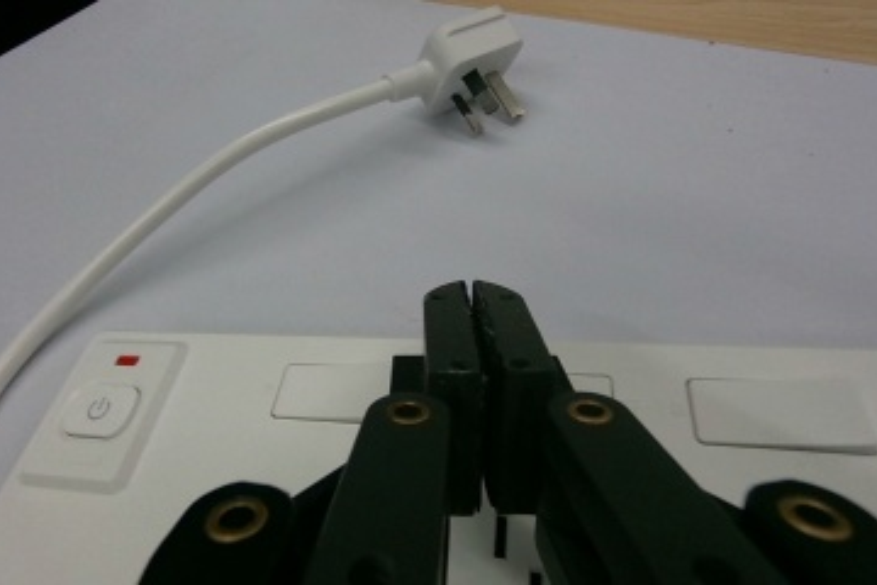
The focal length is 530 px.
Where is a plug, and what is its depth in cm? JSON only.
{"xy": [471, 47], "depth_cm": 18.8}
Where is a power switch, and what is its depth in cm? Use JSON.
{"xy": [103, 403], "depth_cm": 12.7}
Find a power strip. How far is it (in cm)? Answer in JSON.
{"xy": [188, 413], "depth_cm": 12.3}
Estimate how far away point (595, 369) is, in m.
0.111
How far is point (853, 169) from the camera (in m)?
0.163
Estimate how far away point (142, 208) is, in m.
0.219
